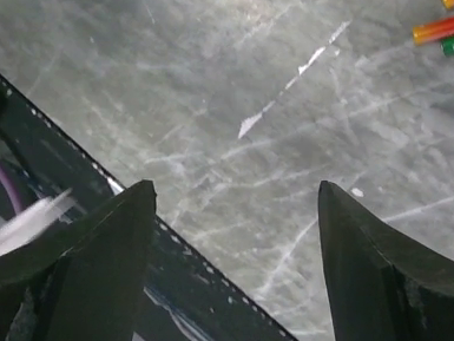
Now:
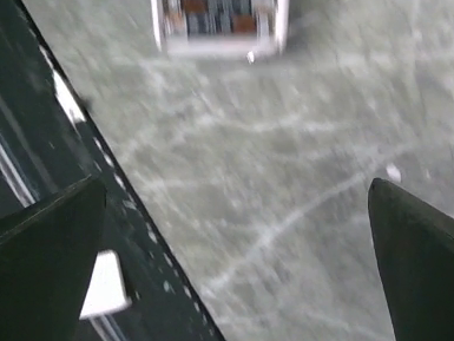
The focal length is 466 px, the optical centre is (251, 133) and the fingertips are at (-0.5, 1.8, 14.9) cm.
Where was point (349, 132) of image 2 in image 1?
[319, 173]
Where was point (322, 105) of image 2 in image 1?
[295, 160]
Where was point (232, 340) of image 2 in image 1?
[286, 324]
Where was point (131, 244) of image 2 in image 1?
[196, 278]
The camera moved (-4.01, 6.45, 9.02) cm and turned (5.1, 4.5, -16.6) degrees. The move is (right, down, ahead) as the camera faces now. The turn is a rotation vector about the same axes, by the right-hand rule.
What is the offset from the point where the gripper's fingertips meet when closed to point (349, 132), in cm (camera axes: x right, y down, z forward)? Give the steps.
Same point in image 1: (319, 173)
Lens distortion: small
Without the rotation = (319, 173) rotated by (-5.1, -4.5, 16.6) degrees = (263, 227)
Disparity in y = 227 - 132 = 95 px
Pixels from centre = 227 - 133 = 94 px
Depth = (focal length * move down - pixels from centre * move ahead) / disparity = (466 * 6.45 - 94 * 9.02) / 95 = (3005.7 - 847.88) / 95 = 2157.82 / 95 = 22.7 cm
Right of the camera = (x - centre x) * depth / focal length = (349 - 251) * 22.7 / 466 = 4.8 cm
Down from the camera = (y - centre y) * depth / focal length = (132 - 133) * 22.7 / 466 = 0.0 cm
Offset = (right, down, depth) - fingertips = (4.8, 0.0, 22.7) - (-0.5, 1.8, 14.9) = (5.3, -1.8, 7.8) cm
Between the fingers? no
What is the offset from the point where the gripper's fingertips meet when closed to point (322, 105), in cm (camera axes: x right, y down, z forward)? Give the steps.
Same point in image 1: (295, 160)
Lens distortion: small
Without the rotation = (295, 160) rotated by (-5.1, -4.5, 16.6) degrees = (243, 208)
Disparity in y = 208 - 105 = 103 px
Pixels from centre = 208 - 133 = 75 px
Depth = (focal length * move down - pixels from centre * move ahead) / disparity = (466 * 6.45 - 75 * 9.02) / 103 = (3005.7 - 676.5) / 103 = 2329.2 / 103 = 22.6 cm
Right of the camera = (x - centre x) * depth / focal length = (322 - 251) * 22.6 / 466 = 3.4 cm
Down from the camera = (y - centre y) * depth / focal length = (105 - 133) * 22.6 / 466 = -1.4 cm
Offset = (right, down, depth) - fingertips = (3.4, -1.4, 22.6) - (-0.5, 1.8, 14.9) = (3.9, -3.2, 7.7) cm
Between the fingers? no
